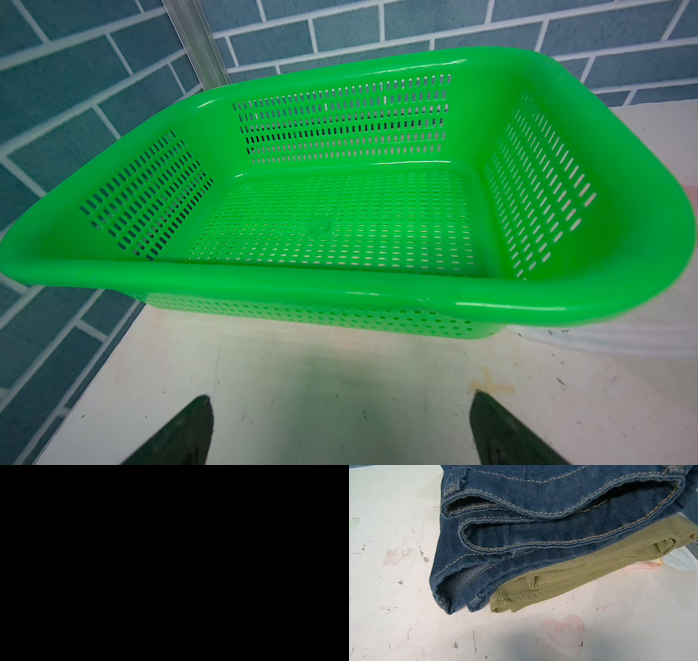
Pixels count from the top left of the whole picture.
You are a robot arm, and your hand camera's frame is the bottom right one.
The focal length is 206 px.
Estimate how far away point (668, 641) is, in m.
0.165
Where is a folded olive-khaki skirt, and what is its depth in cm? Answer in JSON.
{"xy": [581, 570], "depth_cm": 18.5}
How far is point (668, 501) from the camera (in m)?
0.136
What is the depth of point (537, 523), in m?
0.166
